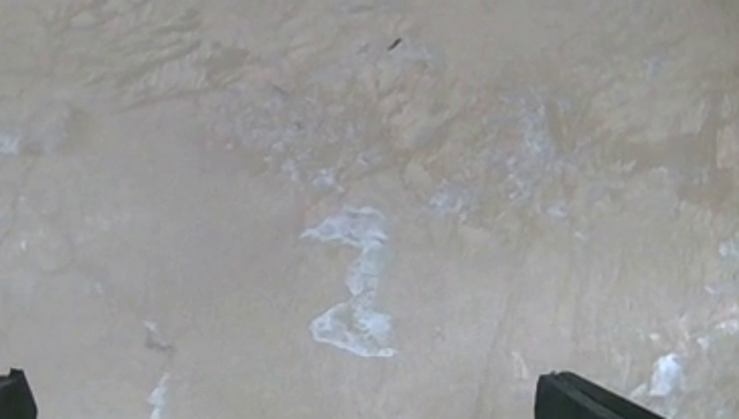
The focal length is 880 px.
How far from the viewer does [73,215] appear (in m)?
0.359

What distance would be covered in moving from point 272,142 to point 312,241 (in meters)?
0.045

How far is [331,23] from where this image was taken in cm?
36.9

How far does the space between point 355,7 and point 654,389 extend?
18.9cm

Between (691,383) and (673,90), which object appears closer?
(691,383)

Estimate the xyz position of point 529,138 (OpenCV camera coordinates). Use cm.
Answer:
(6.2, -2.8, 35.0)

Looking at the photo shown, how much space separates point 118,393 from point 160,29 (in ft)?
0.508

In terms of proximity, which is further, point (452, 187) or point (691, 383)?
point (452, 187)

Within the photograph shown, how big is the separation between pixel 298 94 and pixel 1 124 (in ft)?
0.434

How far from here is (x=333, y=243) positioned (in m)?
0.347

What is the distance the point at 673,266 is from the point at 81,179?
0.237 metres

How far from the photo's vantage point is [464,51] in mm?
360

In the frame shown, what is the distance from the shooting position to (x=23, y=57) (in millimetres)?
378

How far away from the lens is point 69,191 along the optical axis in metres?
0.362

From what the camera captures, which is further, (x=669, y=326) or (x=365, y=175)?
(x=365, y=175)

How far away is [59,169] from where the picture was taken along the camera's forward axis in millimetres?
364

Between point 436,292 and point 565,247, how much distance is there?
5.1 centimetres

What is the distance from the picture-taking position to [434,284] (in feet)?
1.116

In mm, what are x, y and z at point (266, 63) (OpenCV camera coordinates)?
(-44, -62, 367)

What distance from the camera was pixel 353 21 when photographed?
1.206 feet

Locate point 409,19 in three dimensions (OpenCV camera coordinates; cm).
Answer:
(1.6, -7.9, 36.6)
